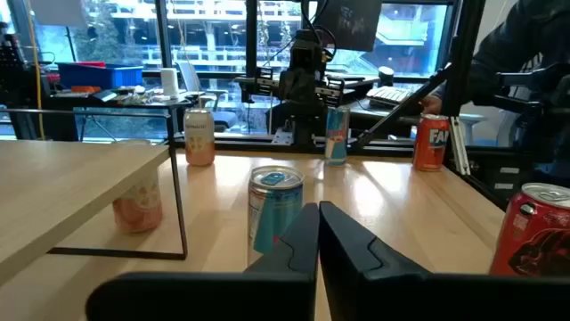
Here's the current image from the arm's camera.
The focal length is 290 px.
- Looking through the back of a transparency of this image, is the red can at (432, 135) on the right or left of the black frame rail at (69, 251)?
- Left
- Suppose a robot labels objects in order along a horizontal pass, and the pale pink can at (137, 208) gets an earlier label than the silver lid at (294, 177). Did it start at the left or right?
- Left
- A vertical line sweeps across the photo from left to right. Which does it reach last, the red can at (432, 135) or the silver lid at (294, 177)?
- The red can
